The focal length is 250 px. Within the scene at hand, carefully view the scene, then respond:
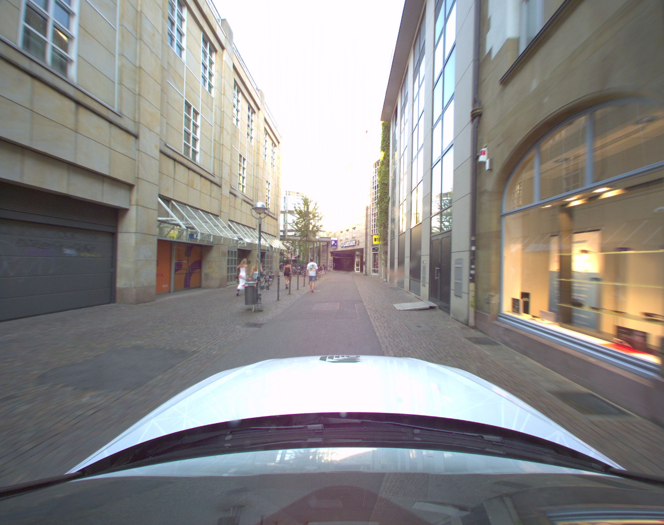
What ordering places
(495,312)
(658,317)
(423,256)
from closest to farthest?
(658,317), (495,312), (423,256)

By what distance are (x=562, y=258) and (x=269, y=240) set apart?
20.6 m

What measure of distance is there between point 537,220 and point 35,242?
1193cm

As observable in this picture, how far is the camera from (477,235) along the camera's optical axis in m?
5.83

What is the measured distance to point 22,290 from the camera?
233 inches

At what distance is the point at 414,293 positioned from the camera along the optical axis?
429 inches

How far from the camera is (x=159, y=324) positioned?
234 inches

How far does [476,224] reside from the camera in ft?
19.2

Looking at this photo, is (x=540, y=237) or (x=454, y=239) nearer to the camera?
(x=540, y=237)

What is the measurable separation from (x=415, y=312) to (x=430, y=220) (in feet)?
11.4

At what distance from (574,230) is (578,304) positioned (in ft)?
6.57

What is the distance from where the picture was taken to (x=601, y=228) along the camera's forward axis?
14.5 ft

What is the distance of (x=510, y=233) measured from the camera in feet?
17.4

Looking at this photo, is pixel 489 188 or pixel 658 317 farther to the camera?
pixel 489 188

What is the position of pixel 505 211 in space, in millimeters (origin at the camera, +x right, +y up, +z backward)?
(3499, 1013, -5163)

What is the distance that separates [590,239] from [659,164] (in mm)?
2741

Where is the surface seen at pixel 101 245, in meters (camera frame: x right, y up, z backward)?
(-7.37, 0.47, -7.79)

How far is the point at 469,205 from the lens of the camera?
6006 mm

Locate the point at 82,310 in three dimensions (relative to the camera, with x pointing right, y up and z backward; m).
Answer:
(-7.10, -1.36, -6.94)

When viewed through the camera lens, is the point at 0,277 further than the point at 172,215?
No

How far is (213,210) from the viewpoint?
41.7 feet

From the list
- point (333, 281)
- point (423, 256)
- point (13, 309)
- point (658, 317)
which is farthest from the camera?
point (333, 281)

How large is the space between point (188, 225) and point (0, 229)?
17.5 feet
